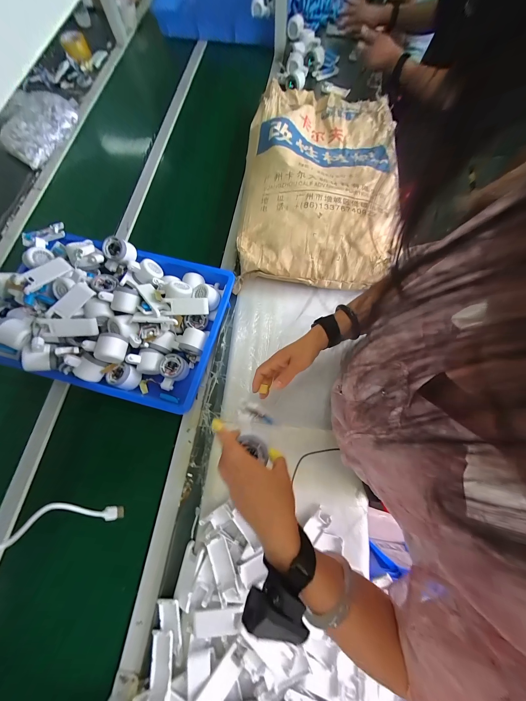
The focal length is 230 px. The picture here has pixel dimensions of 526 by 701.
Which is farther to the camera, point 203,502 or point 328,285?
point 328,285

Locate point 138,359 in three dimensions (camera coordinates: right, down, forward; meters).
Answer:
(-0.289, 0.020, 0.543)

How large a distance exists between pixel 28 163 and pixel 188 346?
3.002 feet

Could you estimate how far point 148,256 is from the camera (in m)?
0.617

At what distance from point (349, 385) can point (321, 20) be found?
1.739 metres

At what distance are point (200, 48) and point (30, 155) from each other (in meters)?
0.871

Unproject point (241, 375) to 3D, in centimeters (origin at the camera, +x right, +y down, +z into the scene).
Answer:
(-5.5, 6.4, 59.5)

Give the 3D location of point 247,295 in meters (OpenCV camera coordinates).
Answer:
(-0.043, -0.150, 0.631)

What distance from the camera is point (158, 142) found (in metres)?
1.334

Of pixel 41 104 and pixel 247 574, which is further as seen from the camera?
pixel 41 104

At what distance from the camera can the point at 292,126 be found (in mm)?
705

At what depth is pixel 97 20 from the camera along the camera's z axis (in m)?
1.035

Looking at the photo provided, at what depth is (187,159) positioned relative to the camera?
1404mm

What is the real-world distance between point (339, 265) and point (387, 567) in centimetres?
73.8

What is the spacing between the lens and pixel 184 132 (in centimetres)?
128.0

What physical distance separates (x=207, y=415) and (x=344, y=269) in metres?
0.505

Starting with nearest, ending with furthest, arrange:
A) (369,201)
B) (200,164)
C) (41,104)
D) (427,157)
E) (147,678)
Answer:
(147,678) < (369,201) < (41,104) < (427,157) < (200,164)

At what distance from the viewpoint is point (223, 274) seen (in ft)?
1.985

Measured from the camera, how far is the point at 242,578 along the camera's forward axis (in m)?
0.443

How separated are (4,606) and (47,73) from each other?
1710 millimetres

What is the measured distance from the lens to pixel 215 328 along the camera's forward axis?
1.890 feet

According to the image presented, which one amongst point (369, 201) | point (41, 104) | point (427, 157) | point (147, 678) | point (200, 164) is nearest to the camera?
point (147, 678)
